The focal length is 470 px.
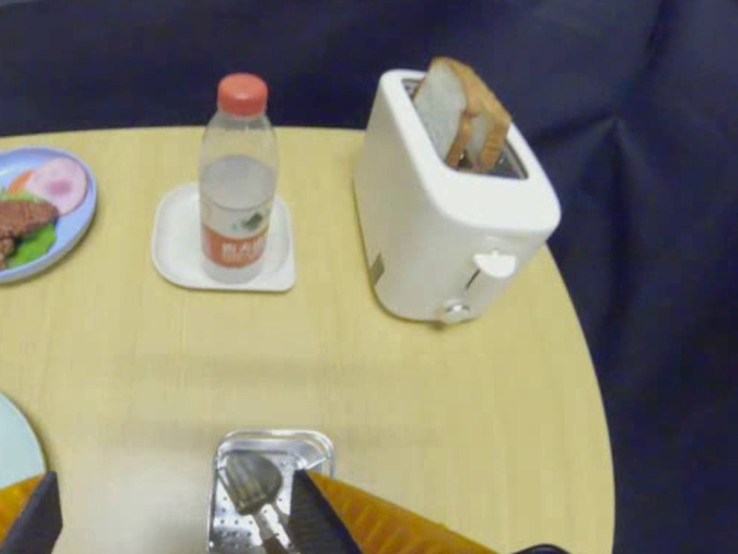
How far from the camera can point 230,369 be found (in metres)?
0.38

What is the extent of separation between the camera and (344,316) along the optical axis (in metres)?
0.44

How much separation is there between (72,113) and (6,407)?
1.763 feet

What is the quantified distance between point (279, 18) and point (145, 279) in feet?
1.47

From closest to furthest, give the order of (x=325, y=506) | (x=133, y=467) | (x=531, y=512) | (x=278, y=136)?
(x=325, y=506), (x=133, y=467), (x=531, y=512), (x=278, y=136)

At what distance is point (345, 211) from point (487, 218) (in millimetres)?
225

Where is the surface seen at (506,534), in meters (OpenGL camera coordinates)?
(0.153, -0.250, -0.351)

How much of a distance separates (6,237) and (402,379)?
1.369ft

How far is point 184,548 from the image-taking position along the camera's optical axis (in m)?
0.28

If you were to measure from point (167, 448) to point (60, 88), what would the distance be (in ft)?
1.96

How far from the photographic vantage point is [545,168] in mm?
884

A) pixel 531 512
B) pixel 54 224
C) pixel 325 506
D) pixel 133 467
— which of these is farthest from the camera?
pixel 54 224

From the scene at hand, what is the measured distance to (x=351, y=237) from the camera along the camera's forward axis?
0.50 meters

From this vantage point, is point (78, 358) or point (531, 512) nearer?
point (78, 358)

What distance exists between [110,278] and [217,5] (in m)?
0.44

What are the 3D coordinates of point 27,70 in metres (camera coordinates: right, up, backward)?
(-0.455, 0.359, -0.484)

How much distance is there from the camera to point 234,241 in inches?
14.21

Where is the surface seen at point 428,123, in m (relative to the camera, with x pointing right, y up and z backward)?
(0.064, 0.153, -0.405)

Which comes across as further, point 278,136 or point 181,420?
point 278,136

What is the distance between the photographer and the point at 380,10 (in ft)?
1.87

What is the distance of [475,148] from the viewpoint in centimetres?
37.0

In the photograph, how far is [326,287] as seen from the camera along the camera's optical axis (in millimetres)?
453
